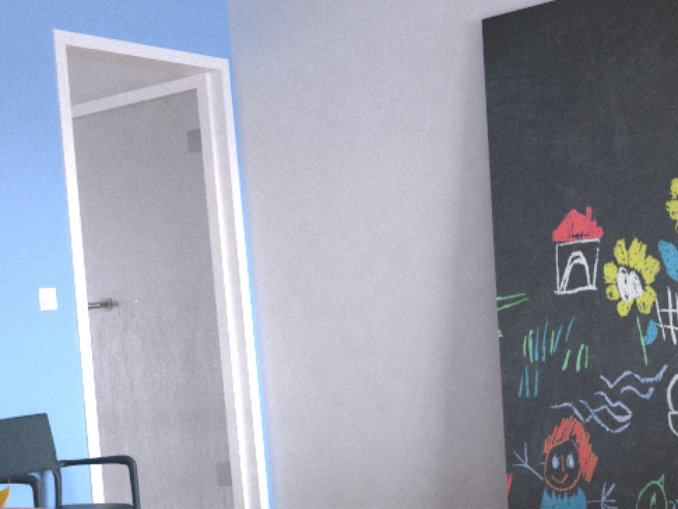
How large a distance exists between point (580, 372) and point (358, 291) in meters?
1.12

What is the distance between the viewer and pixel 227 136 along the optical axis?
18.0ft

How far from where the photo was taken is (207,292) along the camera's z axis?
5.54 m

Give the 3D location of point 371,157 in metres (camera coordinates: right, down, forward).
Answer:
(0.13, -0.40, 5.16)

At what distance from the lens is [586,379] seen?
14.6 ft

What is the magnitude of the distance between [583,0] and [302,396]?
2028mm

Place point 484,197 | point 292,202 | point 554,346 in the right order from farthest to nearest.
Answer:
point 292,202 > point 484,197 > point 554,346

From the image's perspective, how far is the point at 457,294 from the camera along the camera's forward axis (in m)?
4.93

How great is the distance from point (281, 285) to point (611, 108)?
5.55 feet

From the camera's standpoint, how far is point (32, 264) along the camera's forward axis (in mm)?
4520

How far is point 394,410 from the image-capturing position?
5.11 meters

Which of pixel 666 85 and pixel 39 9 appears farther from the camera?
pixel 39 9

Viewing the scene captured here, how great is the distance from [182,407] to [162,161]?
44.7 inches

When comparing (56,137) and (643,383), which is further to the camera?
(56,137)

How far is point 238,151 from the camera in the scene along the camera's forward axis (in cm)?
556

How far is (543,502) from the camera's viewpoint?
4491 millimetres

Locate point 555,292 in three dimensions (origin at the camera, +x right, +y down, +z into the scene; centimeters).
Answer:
(78, 14, 454)

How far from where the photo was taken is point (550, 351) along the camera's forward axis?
14.9ft

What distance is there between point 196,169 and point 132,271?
604mm

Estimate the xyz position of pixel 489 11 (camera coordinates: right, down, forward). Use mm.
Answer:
(580, -936, 4837)

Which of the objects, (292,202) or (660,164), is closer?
(660,164)

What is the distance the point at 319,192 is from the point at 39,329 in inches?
55.5

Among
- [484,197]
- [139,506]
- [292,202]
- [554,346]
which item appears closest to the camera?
[139,506]
